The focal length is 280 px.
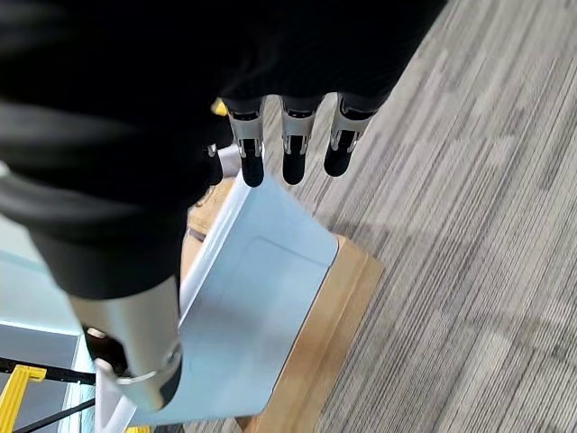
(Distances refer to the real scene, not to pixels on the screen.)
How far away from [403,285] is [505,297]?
0.18m

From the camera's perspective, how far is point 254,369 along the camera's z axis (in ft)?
1.61

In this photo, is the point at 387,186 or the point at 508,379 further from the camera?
the point at 387,186

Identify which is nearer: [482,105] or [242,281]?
[242,281]

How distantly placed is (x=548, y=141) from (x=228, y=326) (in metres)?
0.71

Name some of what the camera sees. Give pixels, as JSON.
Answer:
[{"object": "box wall", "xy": [244, 308]}]

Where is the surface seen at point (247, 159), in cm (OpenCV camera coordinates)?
(-1.6, -4.0, 16.1)

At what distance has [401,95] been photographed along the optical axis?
91.0cm

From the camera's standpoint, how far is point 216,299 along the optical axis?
1.360ft

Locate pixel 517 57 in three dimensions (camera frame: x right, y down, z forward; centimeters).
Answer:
(58.9, -41.9, 68.2)

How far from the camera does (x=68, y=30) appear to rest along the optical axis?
3.9 cm

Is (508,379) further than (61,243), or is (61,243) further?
(508,379)

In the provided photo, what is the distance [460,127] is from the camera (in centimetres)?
71.1

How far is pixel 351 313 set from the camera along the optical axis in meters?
0.64

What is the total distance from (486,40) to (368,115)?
0.96 m

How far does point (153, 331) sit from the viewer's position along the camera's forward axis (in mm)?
79

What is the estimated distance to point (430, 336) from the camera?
0.55 meters

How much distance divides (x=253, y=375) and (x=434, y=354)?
335 mm
